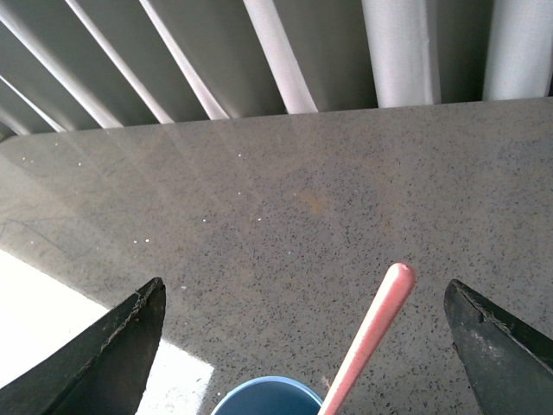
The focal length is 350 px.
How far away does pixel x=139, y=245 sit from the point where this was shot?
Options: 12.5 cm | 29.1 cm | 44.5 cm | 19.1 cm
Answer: 44.5 cm
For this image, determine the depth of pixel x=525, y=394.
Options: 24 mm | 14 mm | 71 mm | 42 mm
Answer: 71 mm
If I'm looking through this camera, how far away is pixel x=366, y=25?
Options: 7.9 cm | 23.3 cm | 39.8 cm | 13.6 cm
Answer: 39.8 cm
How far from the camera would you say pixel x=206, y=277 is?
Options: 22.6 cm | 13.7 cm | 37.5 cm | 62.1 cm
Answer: 37.5 cm
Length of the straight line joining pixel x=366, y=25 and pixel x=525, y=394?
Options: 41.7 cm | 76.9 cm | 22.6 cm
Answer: 41.7 cm
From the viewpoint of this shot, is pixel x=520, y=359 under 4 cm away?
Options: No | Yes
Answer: No
